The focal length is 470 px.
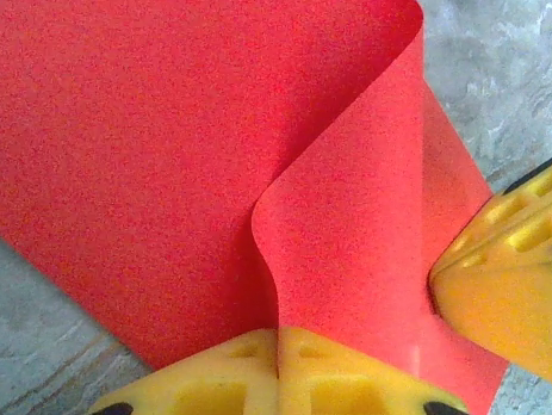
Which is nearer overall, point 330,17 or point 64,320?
point 64,320

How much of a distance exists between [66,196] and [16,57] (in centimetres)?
2.3

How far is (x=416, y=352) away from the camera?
11.6 cm

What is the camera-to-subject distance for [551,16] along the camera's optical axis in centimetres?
16.8

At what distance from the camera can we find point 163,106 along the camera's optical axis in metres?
0.083

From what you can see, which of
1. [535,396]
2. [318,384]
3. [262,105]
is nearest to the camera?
[318,384]

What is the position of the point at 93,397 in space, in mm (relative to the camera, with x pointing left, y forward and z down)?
(30, 79, 32)

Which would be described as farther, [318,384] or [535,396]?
[535,396]

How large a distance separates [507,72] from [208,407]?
0.138m

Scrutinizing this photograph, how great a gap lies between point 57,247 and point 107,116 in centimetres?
2.3

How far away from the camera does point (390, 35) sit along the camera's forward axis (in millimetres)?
112

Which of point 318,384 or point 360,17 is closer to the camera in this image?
point 318,384

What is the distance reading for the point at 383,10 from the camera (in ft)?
0.368

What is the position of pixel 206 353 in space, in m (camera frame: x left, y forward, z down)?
(0.012, 0.080, 0.025)

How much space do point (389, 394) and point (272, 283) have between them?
3.3cm

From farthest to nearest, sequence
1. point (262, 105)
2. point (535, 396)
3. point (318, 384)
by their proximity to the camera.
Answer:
point (535, 396) → point (262, 105) → point (318, 384)

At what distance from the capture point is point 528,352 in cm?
10.7

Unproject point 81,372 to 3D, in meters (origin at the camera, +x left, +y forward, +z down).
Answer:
(0.032, 0.078, 0.027)

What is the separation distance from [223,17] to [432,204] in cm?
7.3

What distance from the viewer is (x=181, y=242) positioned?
3.33 inches

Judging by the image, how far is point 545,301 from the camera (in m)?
0.098

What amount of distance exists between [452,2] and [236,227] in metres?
0.098

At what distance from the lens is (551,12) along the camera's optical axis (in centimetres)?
16.8
